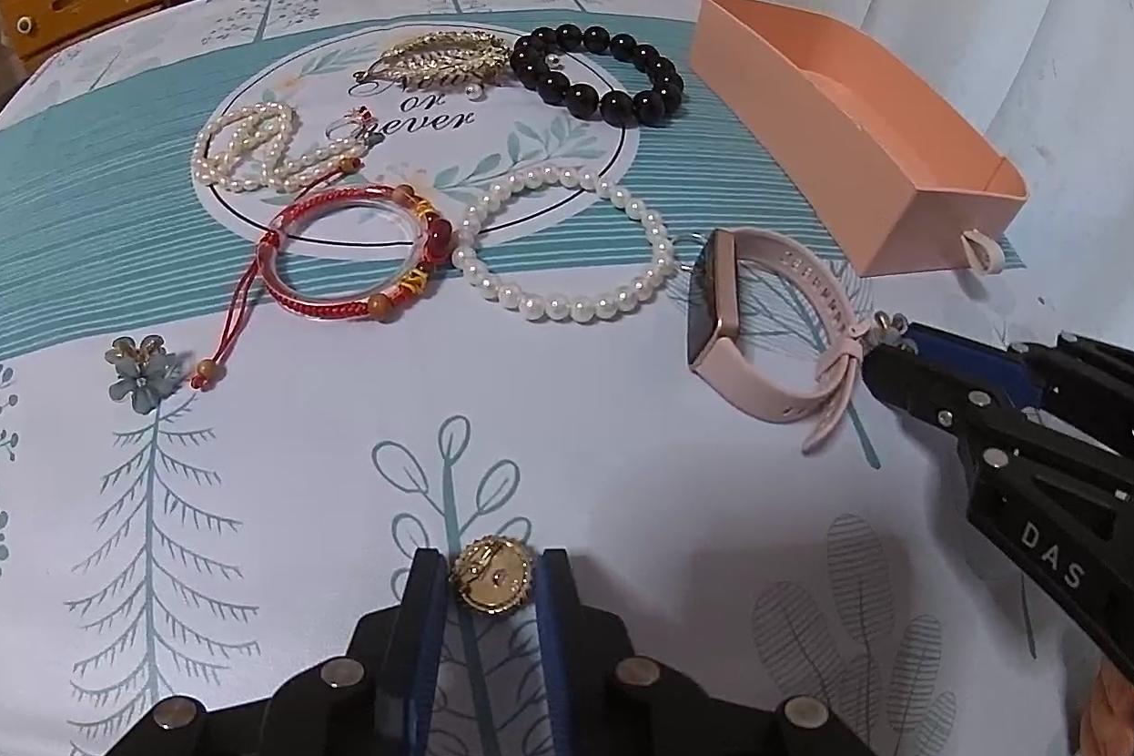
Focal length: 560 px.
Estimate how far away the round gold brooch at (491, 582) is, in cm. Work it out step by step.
Real span ~ 1.9 cm
Opposite edges: (488, 614), (497, 536)
Span in the image = sqrt((497 - 488)**2 + (614 - 536)**2) = 79 px
Distance from the camera = focal length * real span / span in the image = 560 * 1.9 / 79 = 13.5 cm
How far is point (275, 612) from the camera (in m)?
0.124
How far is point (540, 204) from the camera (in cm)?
19.3
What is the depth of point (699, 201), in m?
0.198
